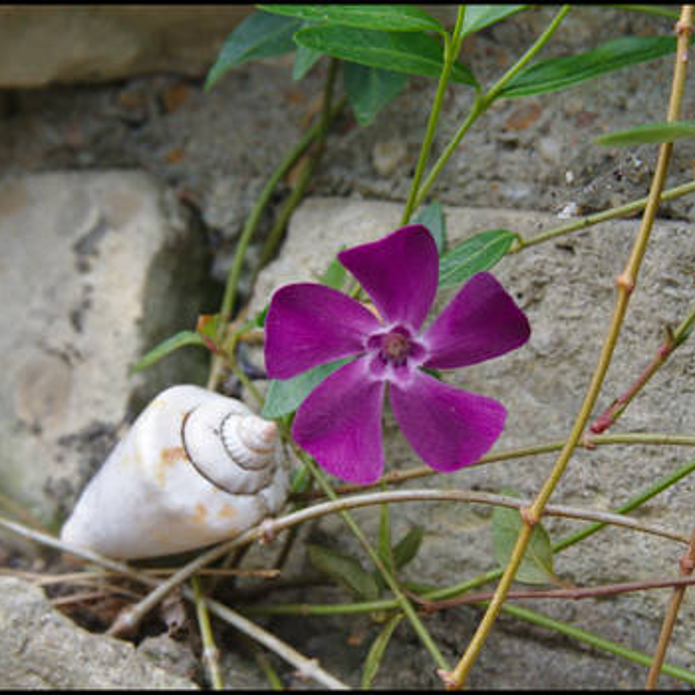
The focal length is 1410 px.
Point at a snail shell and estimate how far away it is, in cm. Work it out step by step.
Position in the image: (181, 479)
Edge pixels: (62, 539), (275, 429)
Apparent span = √((275 - 62)² + (539 - 429)²) = 240 px
Actual span ≈ 4.1 cm
Distance = focal length × actual span / apparent span = 1410 × 4.1 / 240 = 24.1 cm
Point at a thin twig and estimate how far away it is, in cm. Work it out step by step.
Position in the image: (600, 370)
Edge pixels: (457, 686), (690, 6)
Apparent span = √((690 - 457)² + (686 - 6)²) = 719 px
Actual span ≈ 10.2 cm
Distance = focal length × actual span / apparent span = 1410 × 10.2 / 719 = 20.0 cm
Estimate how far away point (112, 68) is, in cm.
30.5
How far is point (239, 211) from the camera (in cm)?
30.1
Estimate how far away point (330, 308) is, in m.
0.221
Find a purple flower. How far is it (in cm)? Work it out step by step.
Position in the image: (392, 358)
Edge pixels: (273, 378), (527, 320)
Apparent span = √((527 - 273)² + (378 - 320)²) = 261 px
Actual span ≈ 4.1 cm
Distance = focal length × actual span / apparent span = 1410 × 4.1 / 261 = 22.1 cm
